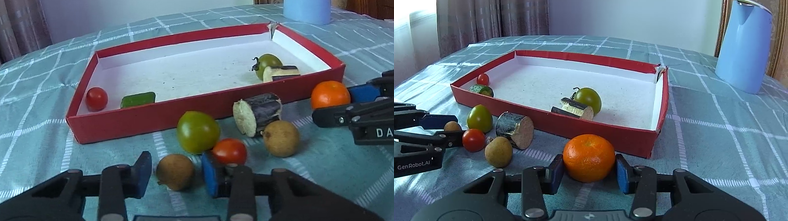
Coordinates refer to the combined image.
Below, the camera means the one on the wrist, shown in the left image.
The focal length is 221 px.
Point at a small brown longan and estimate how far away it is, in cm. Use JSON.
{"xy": [175, 171], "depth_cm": 14.0}
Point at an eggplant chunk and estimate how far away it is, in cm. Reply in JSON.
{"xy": [258, 114], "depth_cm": 16.8}
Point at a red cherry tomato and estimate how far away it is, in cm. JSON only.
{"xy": [229, 151], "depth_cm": 14.9}
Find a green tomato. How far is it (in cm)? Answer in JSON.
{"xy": [197, 132], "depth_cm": 16.6}
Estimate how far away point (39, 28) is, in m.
1.105
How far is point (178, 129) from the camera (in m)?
0.174
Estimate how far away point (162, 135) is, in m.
0.203
